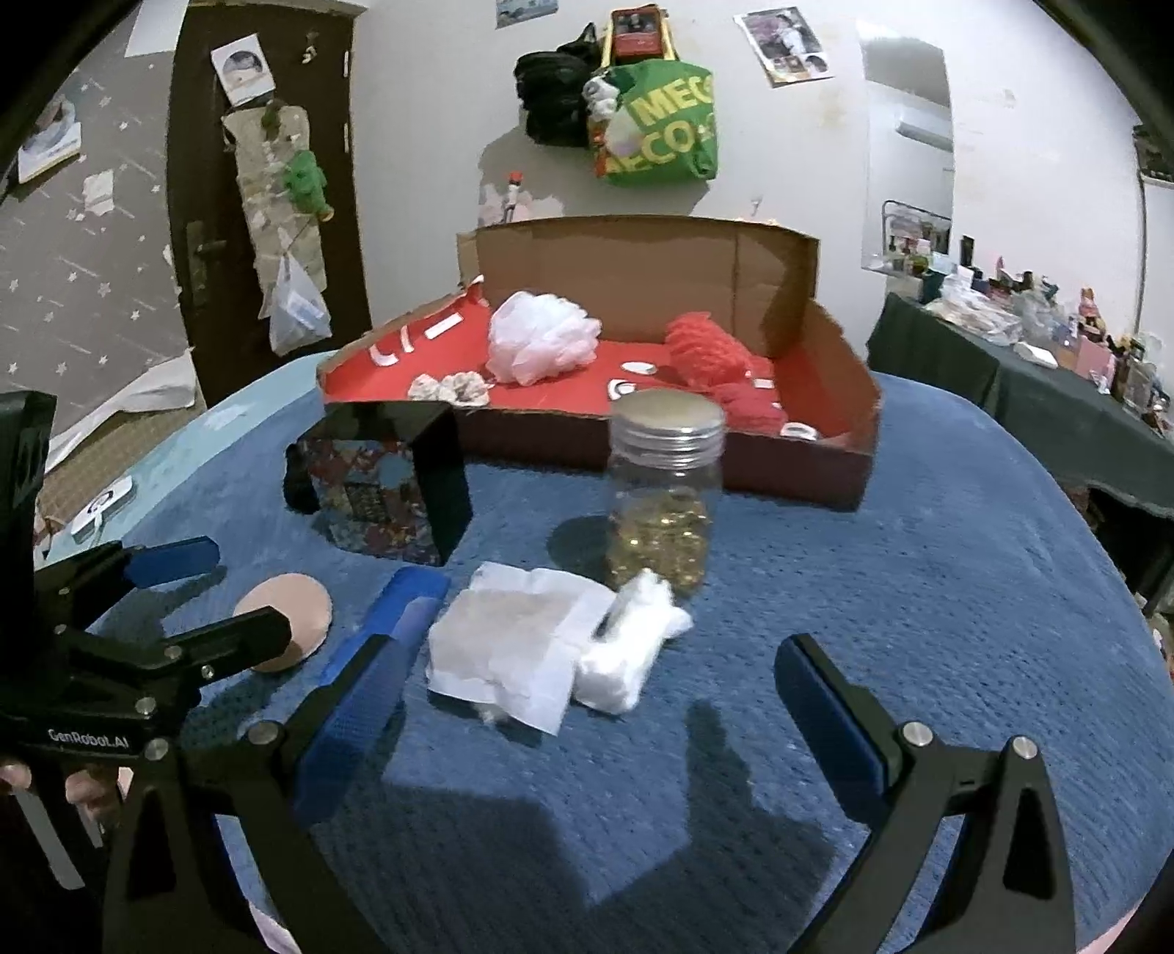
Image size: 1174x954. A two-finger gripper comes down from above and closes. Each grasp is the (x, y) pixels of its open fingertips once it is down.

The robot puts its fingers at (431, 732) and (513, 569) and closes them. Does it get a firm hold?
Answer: Yes

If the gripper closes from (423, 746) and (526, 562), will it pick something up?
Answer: Yes

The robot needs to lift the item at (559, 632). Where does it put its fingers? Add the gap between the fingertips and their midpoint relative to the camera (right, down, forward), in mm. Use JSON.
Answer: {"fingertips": [[414, 669], [672, 708]], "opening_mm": 90, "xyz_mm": [-18, 60, 138]}

